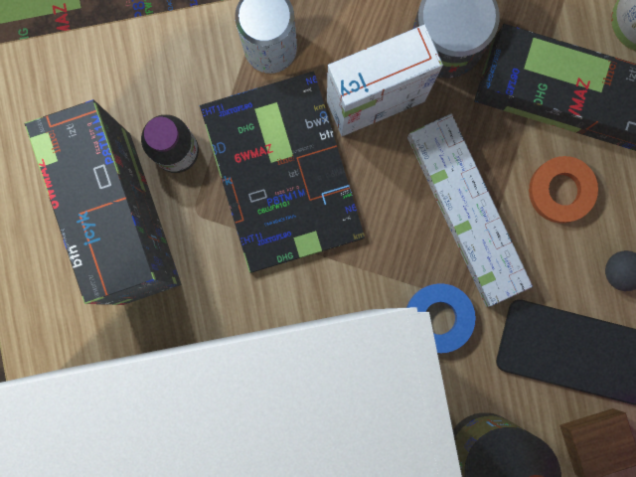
[INFO] distance the book at pixel [281, 172] to the ball at pixel [622, 270] (centimetres): 34.1
[INFO] measured depth of the book at pixel [281, 172] (centimetres): 119.2
[INFO] distance from camera to the block at pixel [600, 443] (centimetres): 114.3
